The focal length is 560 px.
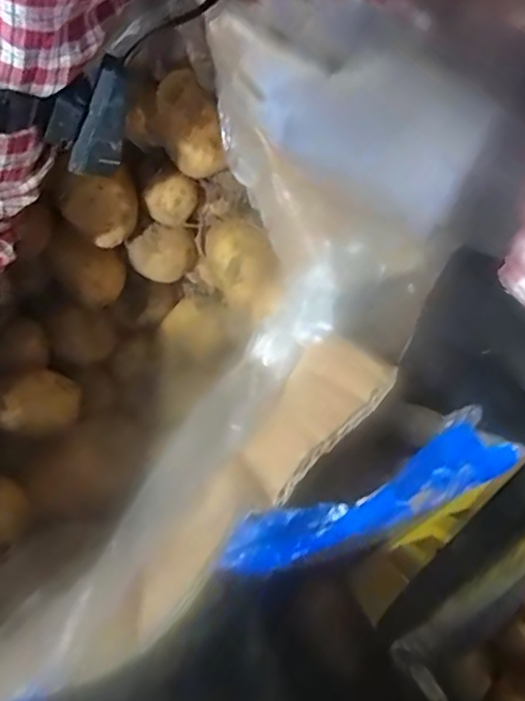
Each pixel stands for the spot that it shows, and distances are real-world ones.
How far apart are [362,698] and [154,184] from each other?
49.8 centimetres

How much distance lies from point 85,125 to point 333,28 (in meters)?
0.16

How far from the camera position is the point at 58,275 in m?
0.58

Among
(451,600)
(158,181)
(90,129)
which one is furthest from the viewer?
(158,181)

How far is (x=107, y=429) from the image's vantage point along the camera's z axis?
0.56 m

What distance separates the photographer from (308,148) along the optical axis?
0.24 metres

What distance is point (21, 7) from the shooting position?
0.23 meters

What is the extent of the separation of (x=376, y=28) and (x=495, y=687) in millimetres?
517

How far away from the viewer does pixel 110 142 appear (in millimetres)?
325

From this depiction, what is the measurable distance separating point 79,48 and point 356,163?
0.530 feet

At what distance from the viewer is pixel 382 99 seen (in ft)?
0.72

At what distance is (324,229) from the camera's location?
0.970ft

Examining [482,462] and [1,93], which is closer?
[482,462]

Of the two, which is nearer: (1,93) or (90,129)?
(1,93)

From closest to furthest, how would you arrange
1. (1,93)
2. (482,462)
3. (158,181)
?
(482,462)
(1,93)
(158,181)

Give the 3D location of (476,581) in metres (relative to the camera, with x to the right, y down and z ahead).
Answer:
(0.145, 0.151, 0.404)

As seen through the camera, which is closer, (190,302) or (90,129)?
(90,129)

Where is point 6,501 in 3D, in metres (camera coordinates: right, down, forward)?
(-0.221, 0.124, 0.518)

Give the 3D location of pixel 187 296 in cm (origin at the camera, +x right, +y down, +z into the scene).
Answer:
(-8.2, -6.4, 61.2)

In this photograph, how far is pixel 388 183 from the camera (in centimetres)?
23.6

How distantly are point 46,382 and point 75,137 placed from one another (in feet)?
0.92

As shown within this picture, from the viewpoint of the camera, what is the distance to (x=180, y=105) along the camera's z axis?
0.46 meters

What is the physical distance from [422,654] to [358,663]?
7.00 inches
